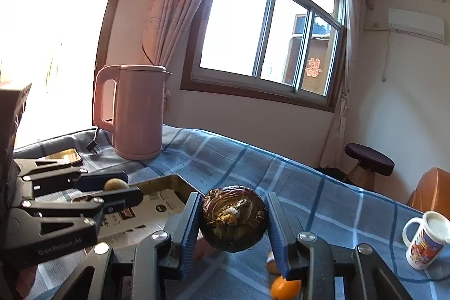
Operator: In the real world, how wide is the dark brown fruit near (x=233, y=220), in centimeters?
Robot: Something like 3.5 cm.
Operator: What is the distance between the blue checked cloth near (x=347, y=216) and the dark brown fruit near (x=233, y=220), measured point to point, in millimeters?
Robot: My estimate is 372 mm.
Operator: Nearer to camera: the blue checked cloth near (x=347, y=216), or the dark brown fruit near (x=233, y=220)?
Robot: Should be the dark brown fruit.
